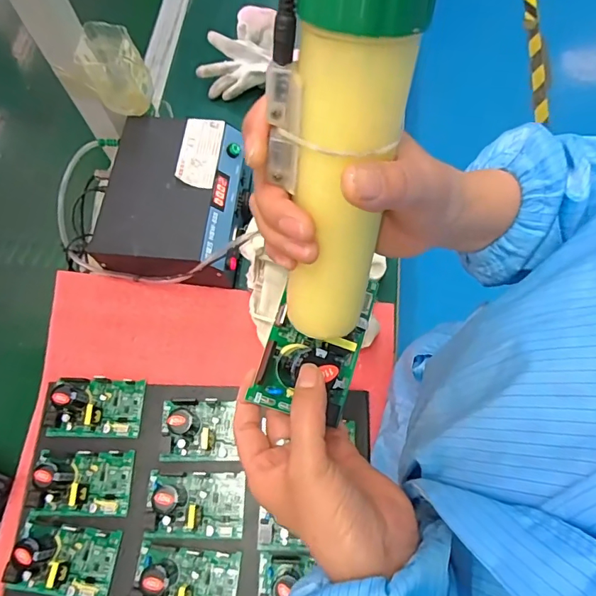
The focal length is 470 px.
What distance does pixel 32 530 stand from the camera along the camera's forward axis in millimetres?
508

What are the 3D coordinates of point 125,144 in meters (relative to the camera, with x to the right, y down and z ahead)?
(-0.228, -0.203, 0.617)

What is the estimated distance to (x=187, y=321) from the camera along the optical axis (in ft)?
1.979

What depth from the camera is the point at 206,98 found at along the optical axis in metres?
0.757

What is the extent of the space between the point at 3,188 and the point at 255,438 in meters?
0.637

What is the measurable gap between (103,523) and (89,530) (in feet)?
0.051

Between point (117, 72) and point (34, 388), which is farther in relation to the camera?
point (34, 388)

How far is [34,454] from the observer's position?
0.554 metres

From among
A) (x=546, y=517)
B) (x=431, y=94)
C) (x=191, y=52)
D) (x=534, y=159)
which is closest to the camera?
(x=546, y=517)

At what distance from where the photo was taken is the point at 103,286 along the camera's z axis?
1.969ft

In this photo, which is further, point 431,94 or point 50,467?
point 431,94

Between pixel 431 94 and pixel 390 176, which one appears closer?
pixel 390 176

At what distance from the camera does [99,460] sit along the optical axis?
54.0 cm

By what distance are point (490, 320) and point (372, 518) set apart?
13.2 cm

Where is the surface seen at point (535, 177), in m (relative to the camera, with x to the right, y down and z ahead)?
(0.143, -0.072, 0.281)

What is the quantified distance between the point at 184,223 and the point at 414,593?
45.8 cm

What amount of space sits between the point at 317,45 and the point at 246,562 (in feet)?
1.678

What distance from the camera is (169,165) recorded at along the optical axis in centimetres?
59.0

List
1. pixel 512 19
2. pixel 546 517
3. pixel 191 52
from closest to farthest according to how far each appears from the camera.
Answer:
pixel 546 517
pixel 191 52
pixel 512 19

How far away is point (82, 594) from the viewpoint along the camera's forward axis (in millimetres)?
489

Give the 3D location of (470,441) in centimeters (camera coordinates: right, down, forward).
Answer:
(9.0, 7.5, 24.4)

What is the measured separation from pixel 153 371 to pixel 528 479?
474 mm

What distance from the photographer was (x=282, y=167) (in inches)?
8.58
